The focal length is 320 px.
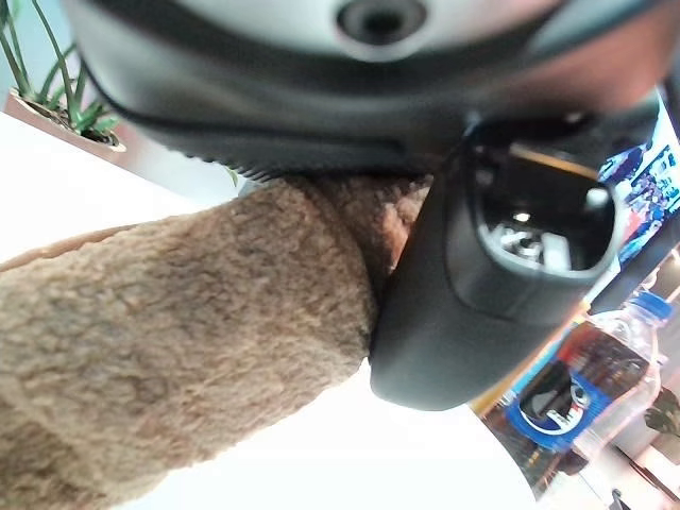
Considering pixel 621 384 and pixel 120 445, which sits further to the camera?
pixel 621 384

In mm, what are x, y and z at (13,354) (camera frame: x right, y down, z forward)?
(-73, 19, 68)

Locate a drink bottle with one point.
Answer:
[596, 372]

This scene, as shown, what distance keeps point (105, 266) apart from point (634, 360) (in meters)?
0.378

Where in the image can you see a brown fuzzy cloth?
[181,339]

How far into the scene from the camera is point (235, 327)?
0.268 feet

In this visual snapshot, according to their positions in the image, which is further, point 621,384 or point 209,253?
point 621,384

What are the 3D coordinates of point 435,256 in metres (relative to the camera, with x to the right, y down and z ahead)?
(0.015, -0.002, 0.063)

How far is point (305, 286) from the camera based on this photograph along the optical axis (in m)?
0.084

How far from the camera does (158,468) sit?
0.087 metres

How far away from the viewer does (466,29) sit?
40mm

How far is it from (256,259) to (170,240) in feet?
0.073

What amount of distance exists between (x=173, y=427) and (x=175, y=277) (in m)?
0.040

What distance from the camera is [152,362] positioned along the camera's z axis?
7.7cm

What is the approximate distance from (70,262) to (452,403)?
10.0 cm

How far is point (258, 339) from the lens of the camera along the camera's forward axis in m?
0.084

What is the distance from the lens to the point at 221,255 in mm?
82

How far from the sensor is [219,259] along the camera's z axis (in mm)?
82

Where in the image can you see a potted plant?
(73, 105)
